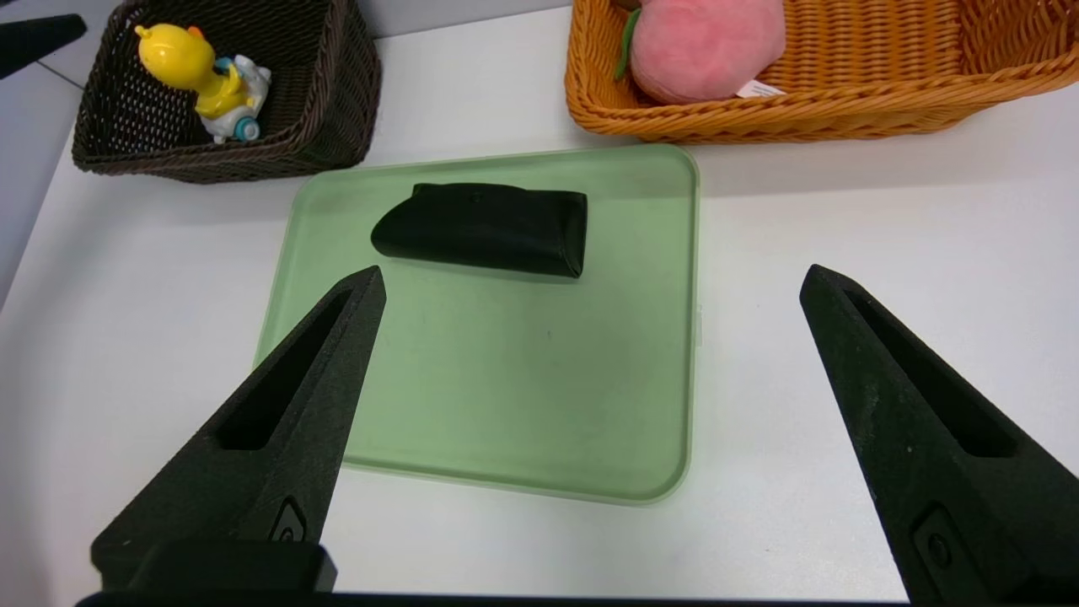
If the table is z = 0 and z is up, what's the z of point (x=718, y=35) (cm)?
Around 8.6 centimeters.

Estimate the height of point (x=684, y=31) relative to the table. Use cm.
Around 9.3 centimeters.

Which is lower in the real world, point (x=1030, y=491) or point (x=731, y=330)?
Point (x=731, y=330).

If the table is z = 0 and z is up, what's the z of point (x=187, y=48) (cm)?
Around 11.8 centimeters.

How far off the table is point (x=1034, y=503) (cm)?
Around 30.6 centimeters.

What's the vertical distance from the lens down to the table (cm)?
Around 39.1 centimeters.

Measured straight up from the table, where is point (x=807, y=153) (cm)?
Around 0.0 centimeters.

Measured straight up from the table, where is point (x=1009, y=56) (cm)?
Around 4.7 centimeters.

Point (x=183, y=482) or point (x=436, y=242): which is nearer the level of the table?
Point (x=436, y=242).

